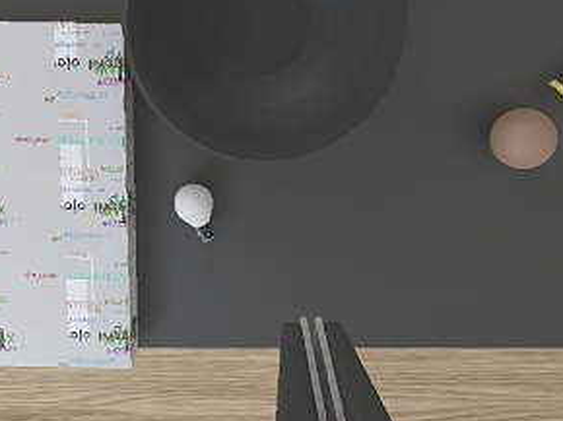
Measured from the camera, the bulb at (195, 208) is 37.2 cm away.
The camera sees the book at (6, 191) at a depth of 35.6 cm.
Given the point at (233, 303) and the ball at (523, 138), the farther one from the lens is the point at (233, 303).
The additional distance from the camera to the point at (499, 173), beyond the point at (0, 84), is 7.5 cm.
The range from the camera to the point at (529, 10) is 37.5 cm.
